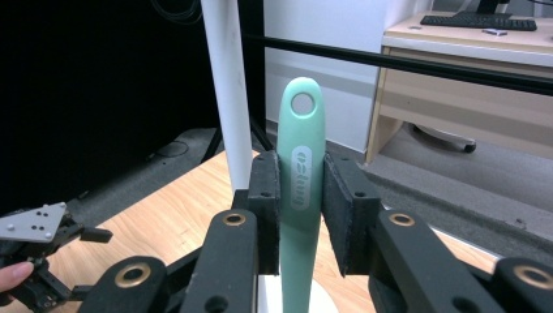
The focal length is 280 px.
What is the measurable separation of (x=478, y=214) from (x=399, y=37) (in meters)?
0.903

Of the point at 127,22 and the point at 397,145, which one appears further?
the point at 397,145

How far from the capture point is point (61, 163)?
1261mm

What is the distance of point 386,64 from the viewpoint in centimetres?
101.6

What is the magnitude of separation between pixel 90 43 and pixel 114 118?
0.348 metres

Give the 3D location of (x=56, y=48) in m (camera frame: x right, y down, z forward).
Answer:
(-0.852, -0.417, 1.093)

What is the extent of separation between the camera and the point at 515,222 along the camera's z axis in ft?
4.215

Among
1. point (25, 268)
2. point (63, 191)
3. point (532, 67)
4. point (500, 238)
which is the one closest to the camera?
point (25, 268)

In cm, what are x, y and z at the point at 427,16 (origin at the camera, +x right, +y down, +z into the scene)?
(77.2, -71.5, 143.7)

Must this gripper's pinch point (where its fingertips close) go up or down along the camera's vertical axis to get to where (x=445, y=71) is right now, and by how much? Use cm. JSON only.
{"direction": "up", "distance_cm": 28.2}

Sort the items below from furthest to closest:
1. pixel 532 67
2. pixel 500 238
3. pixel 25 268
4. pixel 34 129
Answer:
pixel 500 238, pixel 34 129, pixel 532 67, pixel 25 268

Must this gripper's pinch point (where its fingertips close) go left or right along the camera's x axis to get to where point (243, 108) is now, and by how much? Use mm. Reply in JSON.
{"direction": "left", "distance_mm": 30}

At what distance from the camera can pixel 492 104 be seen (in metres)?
1.163

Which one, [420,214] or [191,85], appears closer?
[420,214]

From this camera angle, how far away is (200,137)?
196.2cm

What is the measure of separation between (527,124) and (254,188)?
1458 millimetres

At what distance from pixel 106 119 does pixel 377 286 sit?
1542 mm

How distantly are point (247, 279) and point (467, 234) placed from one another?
1.498 meters

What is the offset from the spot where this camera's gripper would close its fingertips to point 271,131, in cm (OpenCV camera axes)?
(-3.8, -18.6, 191.8)

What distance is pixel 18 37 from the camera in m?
0.997

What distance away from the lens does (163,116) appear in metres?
1.599

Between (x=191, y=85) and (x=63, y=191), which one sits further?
(x=191, y=85)

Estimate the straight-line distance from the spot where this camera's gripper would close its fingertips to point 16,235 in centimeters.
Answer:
36.1

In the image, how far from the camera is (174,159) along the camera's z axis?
1.766 metres

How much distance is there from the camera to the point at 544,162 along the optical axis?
5.369 feet

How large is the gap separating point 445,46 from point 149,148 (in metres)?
1.524

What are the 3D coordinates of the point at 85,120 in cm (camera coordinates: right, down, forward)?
(-86.1, -16.1, 127.2)
